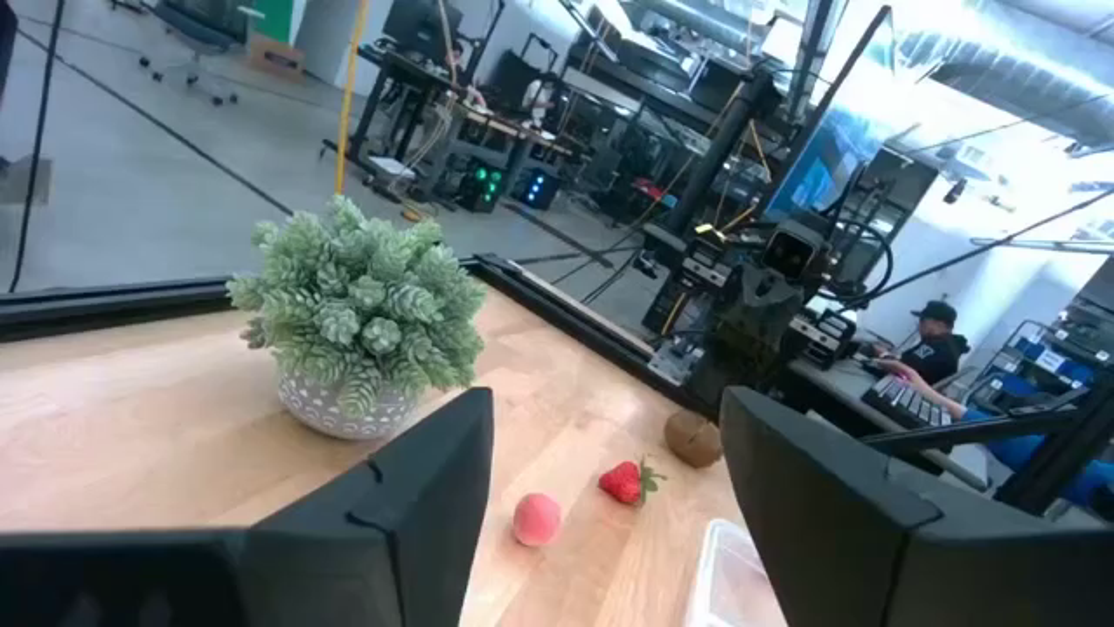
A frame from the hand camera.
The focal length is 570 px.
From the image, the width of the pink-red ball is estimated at 2.9 cm.
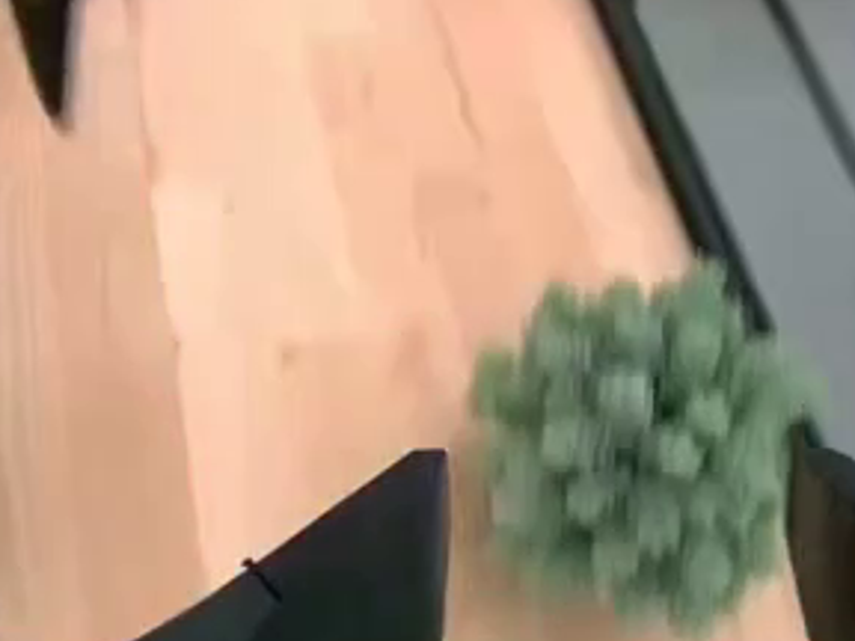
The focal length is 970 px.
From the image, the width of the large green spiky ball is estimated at 11.7 cm.
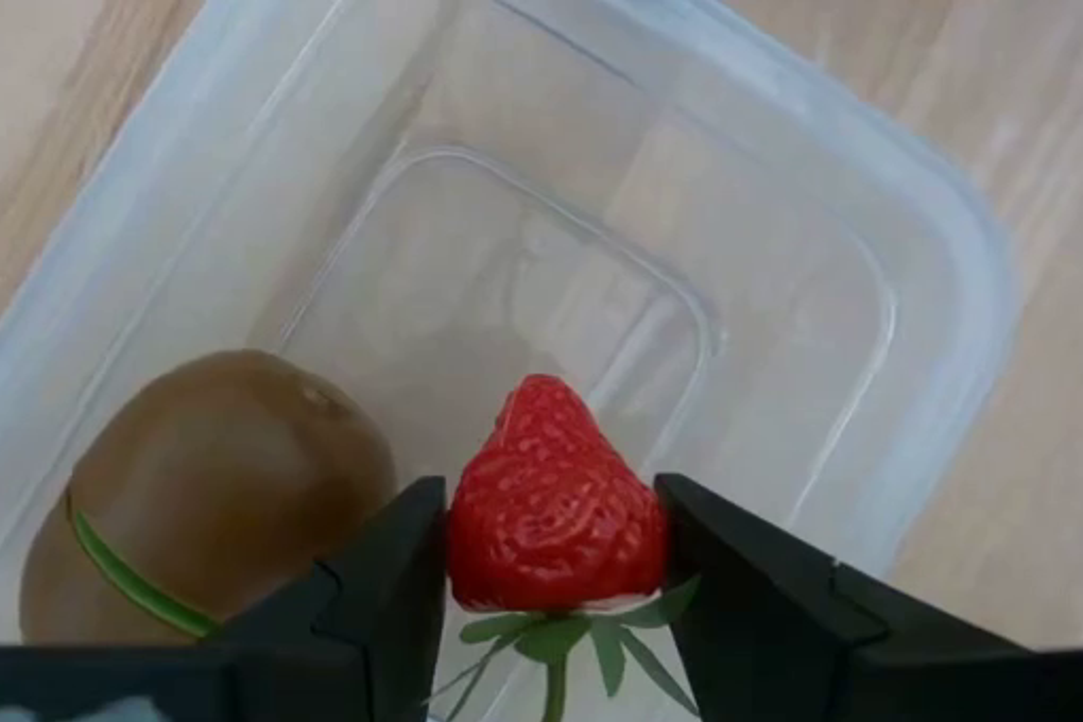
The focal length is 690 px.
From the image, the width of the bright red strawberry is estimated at 2.7 cm.
